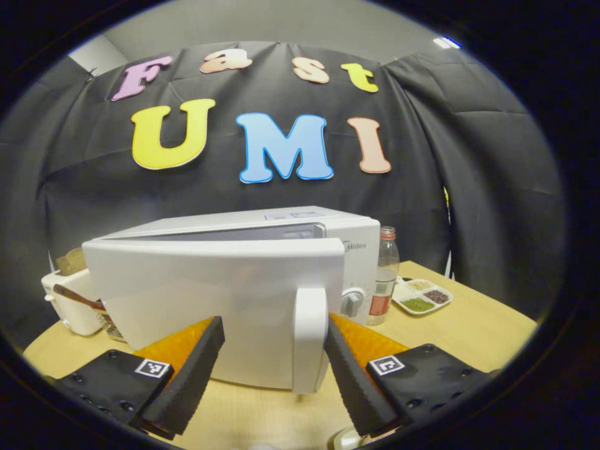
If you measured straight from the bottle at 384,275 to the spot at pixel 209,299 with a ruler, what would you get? 31.6 cm
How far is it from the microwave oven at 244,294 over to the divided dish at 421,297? 51.0 cm
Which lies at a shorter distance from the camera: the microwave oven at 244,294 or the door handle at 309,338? the door handle
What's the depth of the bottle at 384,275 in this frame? 34.9 cm
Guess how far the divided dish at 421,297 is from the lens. 44.2 cm
